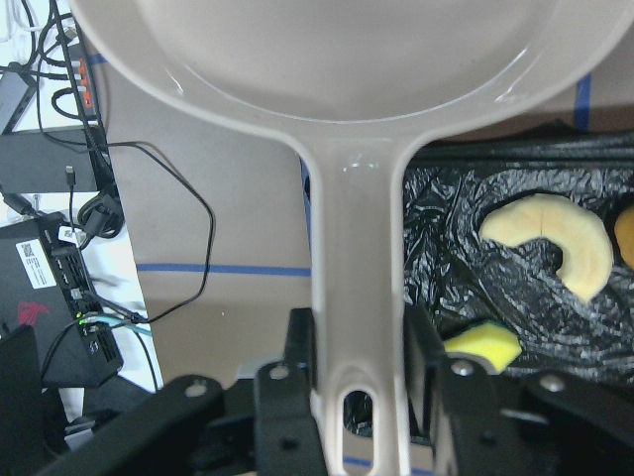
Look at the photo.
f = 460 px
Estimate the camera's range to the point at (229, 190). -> 50.5 centimetres
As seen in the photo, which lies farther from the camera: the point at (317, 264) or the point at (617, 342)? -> The point at (617, 342)
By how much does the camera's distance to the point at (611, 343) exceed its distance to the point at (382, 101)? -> 21.7 centimetres
